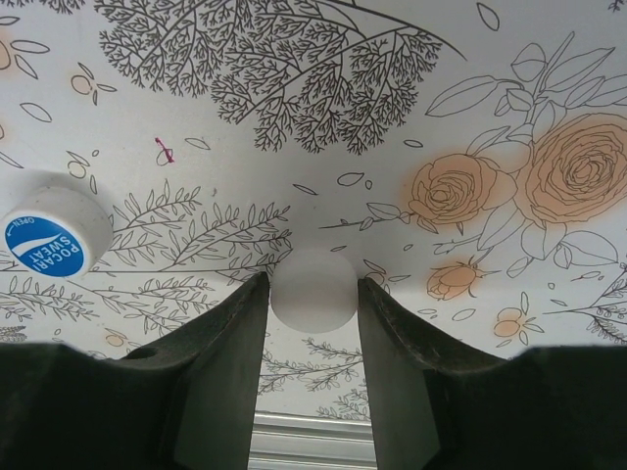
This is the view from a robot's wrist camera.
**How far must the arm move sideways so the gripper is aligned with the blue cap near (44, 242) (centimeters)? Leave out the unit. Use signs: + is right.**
-8.6

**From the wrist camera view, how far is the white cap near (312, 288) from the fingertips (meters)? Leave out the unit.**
0.010

